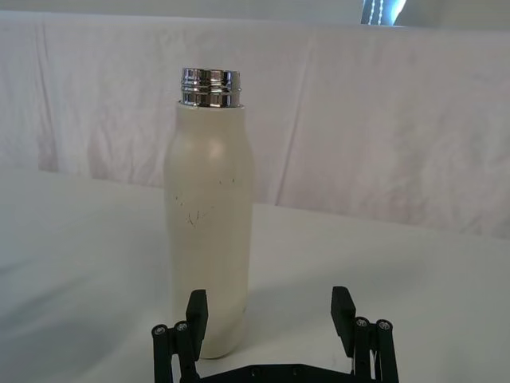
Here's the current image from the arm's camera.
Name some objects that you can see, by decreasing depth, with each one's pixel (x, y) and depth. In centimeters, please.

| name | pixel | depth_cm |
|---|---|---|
| white fabric sheet | [411, 126] | 53.4 |
| cream metal bottle | [209, 162] | 19.8 |

